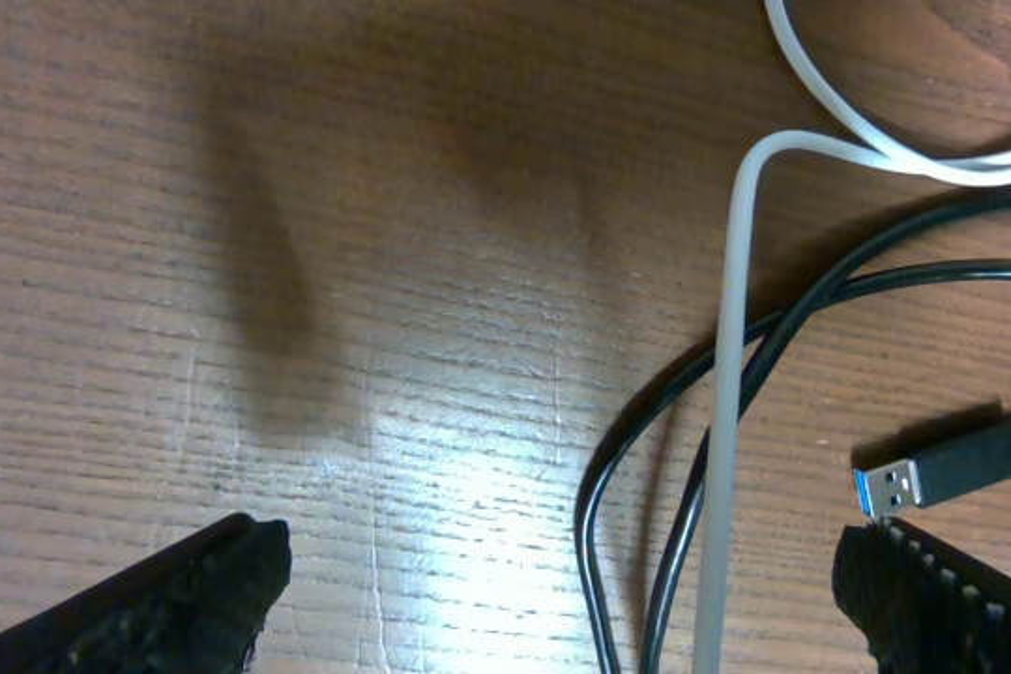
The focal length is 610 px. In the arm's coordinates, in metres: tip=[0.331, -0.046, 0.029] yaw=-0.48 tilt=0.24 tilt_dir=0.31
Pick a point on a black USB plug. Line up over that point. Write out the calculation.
Black USB plug: pixel (976, 459)
Spot straight below the gripper: (531, 441)
Gap right in the image ≈ 0.103 m
Gap up in the image ≈ -0.008 m
Image right, in the arm's axes = (cos(yaw), sin(yaw)) = (cos(-0.48), sin(-0.48)) = (0.887, -0.462)
Image up, in the arm's axes = (-sin(yaw), cos(yaw)) = (0.462, 0.887)
Move = gap right · image right + gap up · image up = 0.103 · (0.887, -0.462) + (-0.008) · (0.462, 0.887) = (0.088, -0.055) m
Goal = tip + move = (0.331, -0.046) + (0.088, -0.055) = (0.419, -0.101) m
Length of the move = √(0.088² + (-0.055)²) = 0.104 m
Lined up before moving (within 0.02 m)? 0.104 ≥ 0.02, so no
